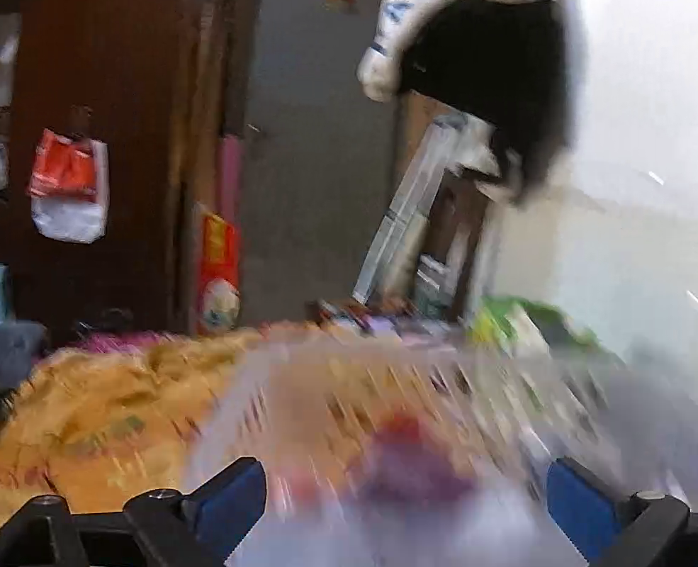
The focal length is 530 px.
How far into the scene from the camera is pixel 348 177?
2.611m

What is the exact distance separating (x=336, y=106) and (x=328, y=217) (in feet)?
1.823

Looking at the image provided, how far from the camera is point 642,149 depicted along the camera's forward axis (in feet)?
3.031

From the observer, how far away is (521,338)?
818 millimetres

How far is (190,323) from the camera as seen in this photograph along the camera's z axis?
2.425m

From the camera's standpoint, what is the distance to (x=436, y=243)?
1750 mm

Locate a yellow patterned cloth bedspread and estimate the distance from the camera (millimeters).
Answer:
[122,409], 927 millimeters

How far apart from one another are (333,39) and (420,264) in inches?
53.05

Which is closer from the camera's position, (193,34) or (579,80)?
(579,80)

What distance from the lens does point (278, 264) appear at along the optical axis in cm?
262.2

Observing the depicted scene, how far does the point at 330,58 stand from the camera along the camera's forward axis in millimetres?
2417

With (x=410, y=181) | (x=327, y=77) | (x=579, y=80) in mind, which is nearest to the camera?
(x=579, y=80)

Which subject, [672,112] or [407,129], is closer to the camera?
[672,112]

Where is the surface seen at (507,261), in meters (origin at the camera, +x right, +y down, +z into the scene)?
(0.449, -0.067, 1.458)

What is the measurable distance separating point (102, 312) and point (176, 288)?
0.370 meters

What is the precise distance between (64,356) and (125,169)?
4.034 ft

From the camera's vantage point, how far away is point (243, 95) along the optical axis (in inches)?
94.36

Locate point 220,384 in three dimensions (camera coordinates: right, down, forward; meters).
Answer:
(-0.245, 0.186, 0.968)
